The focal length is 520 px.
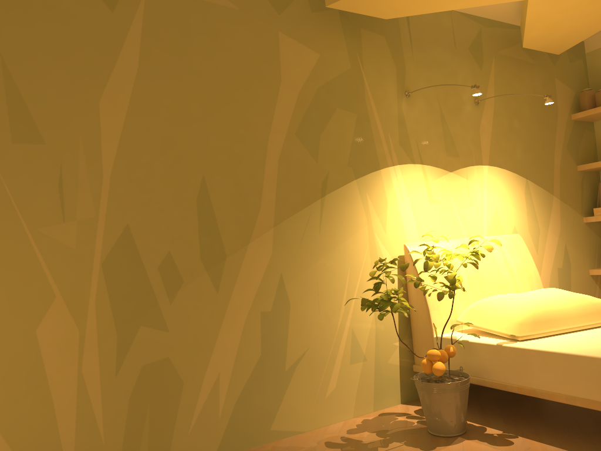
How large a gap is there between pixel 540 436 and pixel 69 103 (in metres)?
2.47

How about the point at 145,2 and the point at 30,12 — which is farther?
the point at 145,2

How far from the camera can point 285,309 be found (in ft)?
8.52

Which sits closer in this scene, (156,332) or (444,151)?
(156,332)

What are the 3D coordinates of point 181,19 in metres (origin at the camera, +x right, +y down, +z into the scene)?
(-0.56, -0.97, 2.45)

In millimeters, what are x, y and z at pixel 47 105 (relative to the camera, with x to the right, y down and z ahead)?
(-1030, -489, 2121)

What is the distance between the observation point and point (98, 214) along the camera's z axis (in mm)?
2183

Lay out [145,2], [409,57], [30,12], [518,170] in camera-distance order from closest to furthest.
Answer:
[30,12]
[145,2]
[409,57]
[518,170]

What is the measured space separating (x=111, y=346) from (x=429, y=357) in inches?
55.0

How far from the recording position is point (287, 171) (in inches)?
105

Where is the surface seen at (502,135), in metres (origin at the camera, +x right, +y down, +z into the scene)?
(1.39, -0.62, 3.58)

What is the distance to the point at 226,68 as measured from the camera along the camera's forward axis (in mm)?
2550

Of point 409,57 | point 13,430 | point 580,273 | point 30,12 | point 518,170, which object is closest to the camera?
point 13,430

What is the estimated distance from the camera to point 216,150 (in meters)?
2.48

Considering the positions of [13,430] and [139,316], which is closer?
[13,430]

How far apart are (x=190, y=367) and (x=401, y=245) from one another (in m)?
1.39

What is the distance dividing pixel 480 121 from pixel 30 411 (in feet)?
9.96

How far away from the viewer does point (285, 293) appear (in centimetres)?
260

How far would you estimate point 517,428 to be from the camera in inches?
94.5

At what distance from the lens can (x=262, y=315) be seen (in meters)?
2.53

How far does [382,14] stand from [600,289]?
2.75 metres

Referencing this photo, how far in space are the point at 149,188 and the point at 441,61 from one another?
2080mm

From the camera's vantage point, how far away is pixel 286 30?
2.75 meters
